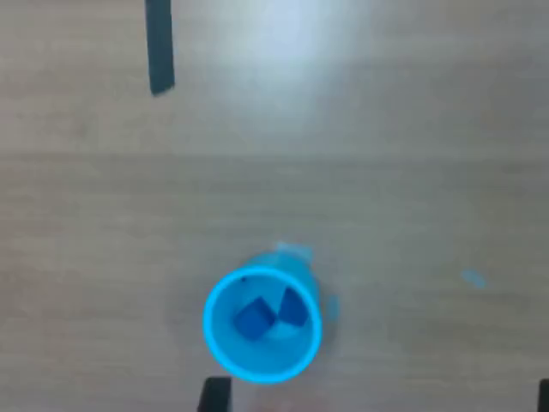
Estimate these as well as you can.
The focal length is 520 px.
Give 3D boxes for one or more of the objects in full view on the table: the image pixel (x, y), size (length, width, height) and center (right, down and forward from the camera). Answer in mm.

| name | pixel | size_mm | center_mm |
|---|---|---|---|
| blue cup | [286, 351] | [100, 96, 75] | [-5, 93, 463] |

